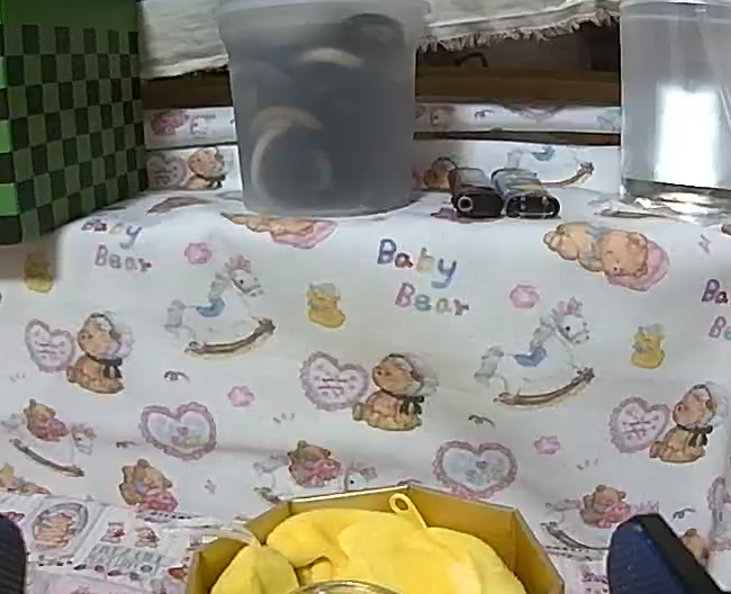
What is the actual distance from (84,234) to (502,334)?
0.18m

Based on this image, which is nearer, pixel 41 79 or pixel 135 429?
pixel 41 79

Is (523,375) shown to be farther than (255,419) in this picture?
No

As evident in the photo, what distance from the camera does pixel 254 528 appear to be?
251 millimetres

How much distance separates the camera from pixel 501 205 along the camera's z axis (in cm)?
27.9

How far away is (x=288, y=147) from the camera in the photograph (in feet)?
0.93

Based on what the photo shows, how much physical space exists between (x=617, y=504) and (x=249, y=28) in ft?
0.84

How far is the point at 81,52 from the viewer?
0.967ft

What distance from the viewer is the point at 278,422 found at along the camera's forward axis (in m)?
0.29

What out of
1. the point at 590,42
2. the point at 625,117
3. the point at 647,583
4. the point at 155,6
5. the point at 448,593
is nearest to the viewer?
the point at 647,583

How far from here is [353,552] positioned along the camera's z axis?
0.25 metres

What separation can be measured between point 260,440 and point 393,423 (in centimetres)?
5.9

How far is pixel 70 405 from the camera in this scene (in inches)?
11.83

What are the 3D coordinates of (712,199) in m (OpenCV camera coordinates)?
(0.161, -0.045, 0.289)

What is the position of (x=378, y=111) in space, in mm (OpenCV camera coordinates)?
(6, -77, 281)

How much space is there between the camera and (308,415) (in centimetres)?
29.2

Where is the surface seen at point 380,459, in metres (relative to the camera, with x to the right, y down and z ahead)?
(0.007, 0.071, 0.295)

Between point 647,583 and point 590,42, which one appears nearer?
point 647,583

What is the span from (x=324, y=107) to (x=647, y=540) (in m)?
0.22

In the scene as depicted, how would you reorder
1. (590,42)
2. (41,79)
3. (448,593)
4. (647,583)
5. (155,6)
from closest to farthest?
1. (647,583)
2. (448,593)
3. (41,79)
4. (155,6)
5. (590,42)

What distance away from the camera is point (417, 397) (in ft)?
0.93

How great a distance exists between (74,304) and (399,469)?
0.531 ft

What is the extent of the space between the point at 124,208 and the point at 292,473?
0.493 ft
